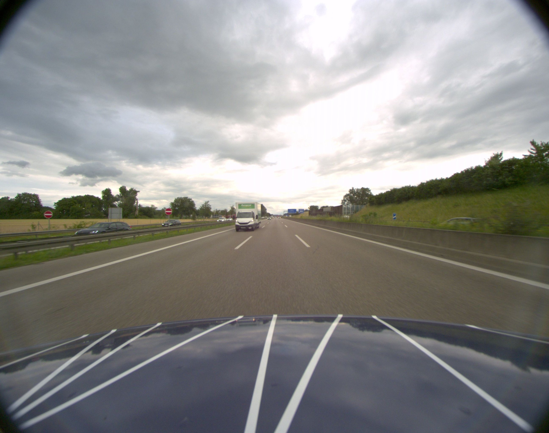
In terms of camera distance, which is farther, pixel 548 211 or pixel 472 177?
pixel 472 177

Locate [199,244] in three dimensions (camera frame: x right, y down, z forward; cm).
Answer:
(-491, 164, 1239)

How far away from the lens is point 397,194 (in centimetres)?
6471

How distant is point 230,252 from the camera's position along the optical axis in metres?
9.13

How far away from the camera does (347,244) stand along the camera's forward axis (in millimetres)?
10577

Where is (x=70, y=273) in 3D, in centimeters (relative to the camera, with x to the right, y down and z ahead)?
(-661, 177, 621)

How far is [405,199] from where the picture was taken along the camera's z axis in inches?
2454

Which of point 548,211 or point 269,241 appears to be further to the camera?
point 548,211

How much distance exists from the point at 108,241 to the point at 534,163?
184 ft

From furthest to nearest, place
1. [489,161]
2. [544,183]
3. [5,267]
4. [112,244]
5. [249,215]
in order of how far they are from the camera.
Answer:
1. [489,161]
2. [544,183]
3. [249,215]
4. [112,244]
5. [5,267]

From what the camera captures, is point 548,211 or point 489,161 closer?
point 548,211

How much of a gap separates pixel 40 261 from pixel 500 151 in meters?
63.2

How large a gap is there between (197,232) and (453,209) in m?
47.2

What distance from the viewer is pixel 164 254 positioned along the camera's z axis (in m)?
9.15

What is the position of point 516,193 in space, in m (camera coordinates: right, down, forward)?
(39.30, -4.10, 31.52)

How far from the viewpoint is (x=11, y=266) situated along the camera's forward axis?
6670 millimetres

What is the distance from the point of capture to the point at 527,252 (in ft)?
14.9

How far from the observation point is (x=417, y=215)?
1810 inches

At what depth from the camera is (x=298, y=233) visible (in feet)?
59.2

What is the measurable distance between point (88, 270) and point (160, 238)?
9204 millimetres

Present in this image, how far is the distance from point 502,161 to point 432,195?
1516cm

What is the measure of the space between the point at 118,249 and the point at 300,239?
423 inches

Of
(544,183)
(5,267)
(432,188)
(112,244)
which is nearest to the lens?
(5,267)
